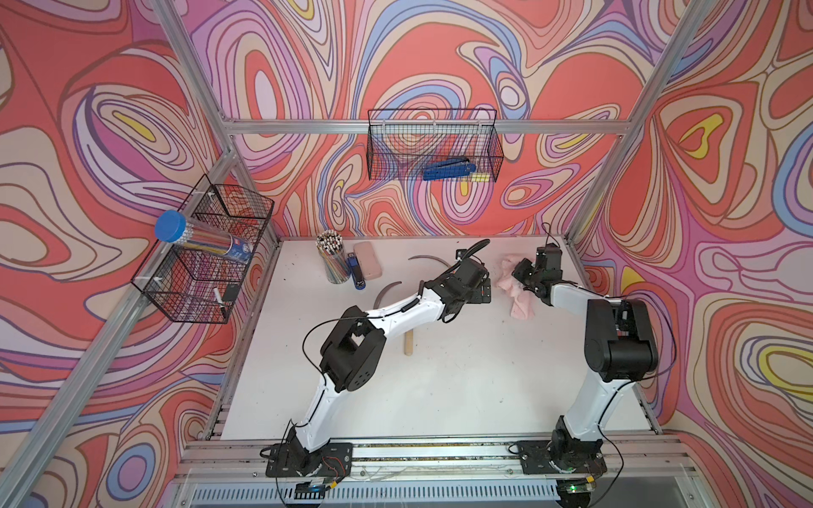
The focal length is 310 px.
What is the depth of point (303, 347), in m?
0.539
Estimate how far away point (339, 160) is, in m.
1.019
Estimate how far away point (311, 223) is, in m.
1.212
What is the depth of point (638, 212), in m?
0.896
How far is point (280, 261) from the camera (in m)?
1.164
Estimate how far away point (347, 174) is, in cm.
105.8
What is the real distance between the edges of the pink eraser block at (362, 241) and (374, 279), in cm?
17.5
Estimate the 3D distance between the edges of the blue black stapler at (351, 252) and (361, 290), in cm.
14.7
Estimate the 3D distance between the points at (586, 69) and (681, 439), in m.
0.973
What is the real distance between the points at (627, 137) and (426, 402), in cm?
97.0
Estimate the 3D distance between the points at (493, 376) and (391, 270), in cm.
48.1
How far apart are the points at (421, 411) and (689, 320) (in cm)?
68.7
